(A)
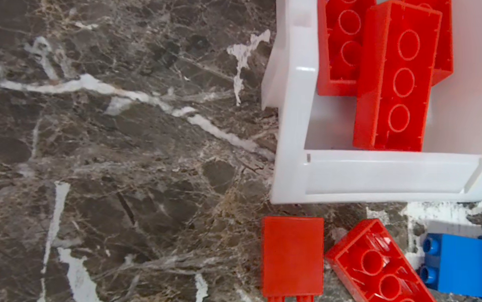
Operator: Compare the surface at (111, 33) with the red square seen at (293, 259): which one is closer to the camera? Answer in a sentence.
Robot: Comparing the surface at (111, 33) with the red square seen at (293, 259), the nearer to the camera is the red square seen at (293, 259).
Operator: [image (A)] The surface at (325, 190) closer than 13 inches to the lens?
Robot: yes
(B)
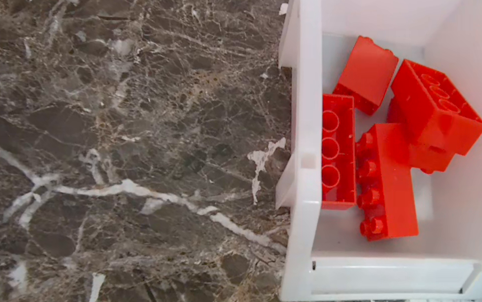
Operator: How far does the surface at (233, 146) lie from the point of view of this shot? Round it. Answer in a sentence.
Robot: In camera coordinates, the surface at (233, 146) has a depth of 9 inches.
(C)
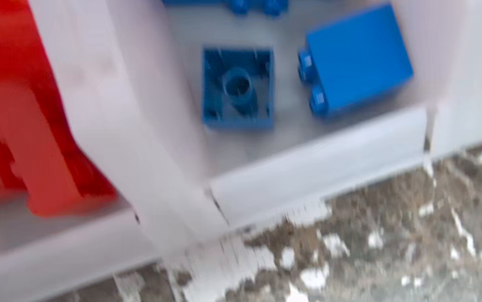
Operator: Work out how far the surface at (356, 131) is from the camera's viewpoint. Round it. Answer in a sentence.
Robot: The camera depth at the surface at (356, 131) is 5 inches.
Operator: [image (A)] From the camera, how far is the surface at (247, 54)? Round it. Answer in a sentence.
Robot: The z-distance from the camera to the surface at (247, 54) is 8 inches.
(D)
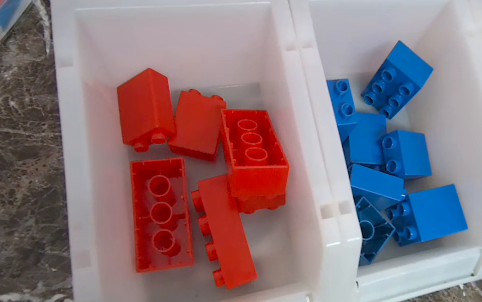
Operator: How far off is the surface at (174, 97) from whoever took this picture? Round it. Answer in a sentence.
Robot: Judging by eye, the surface at (174, 97) is 10 inches from the camera.
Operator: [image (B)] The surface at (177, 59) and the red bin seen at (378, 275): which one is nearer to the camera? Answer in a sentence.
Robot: Of the surface at (177, 59) and the red bin seen at (378, 275), the lower depth value goes to the red bin seen at (378, 275).
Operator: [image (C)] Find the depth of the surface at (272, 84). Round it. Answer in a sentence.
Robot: The distance from the camera to the surface at (272, 84) comes out to 6 inches.
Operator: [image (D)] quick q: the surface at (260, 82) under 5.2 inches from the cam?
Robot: no
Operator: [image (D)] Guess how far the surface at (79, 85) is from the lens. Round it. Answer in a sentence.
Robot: The distance from the camera to the surface at (79, 85) comes out to 7 inches.
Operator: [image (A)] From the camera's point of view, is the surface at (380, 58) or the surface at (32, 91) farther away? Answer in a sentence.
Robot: Between the surface at (32, 91) and the surface at (380, 58), the greater distance from the camera belongs to the surface at (32, 91).
